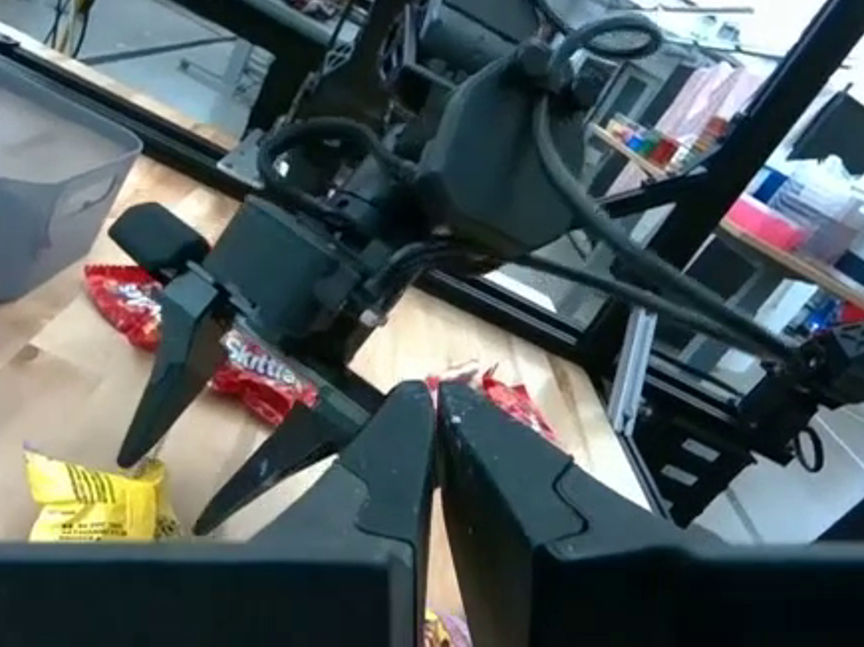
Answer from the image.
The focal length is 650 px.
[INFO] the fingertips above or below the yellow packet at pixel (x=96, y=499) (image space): above
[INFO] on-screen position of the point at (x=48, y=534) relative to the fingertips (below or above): below
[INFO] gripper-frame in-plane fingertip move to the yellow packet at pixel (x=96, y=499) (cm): 12.0 to the left, then 10.5 down
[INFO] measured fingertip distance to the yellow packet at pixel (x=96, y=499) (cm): 19.4
